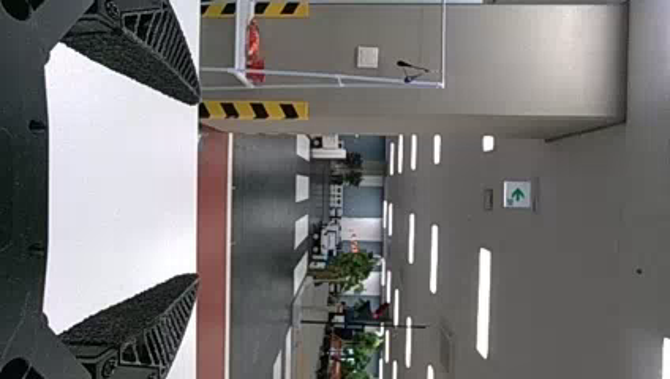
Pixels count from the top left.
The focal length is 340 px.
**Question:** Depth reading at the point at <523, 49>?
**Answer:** ~2.04 m

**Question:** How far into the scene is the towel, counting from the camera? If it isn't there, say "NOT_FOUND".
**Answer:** NOT_FOUND

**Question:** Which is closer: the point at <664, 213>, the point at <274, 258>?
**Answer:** the point at <664, 213>

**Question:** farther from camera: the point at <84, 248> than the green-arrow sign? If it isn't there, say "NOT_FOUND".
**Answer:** no

